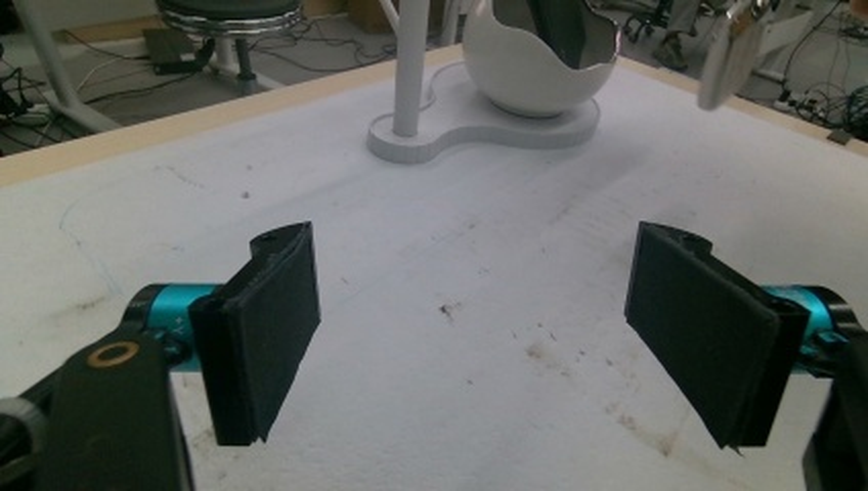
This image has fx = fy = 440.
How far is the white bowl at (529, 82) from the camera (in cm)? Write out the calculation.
Actual size ≈ 13.2 cm
Edge pixels: (465, 58), (615, 58)
Apparent size = 615 - 465 = 150 px
Distance = focal length · actual size / apparent size = 440 · 13.2 / 150 = 38.7 cm
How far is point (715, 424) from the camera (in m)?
0.077
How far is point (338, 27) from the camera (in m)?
2.391
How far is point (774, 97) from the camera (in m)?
2.450
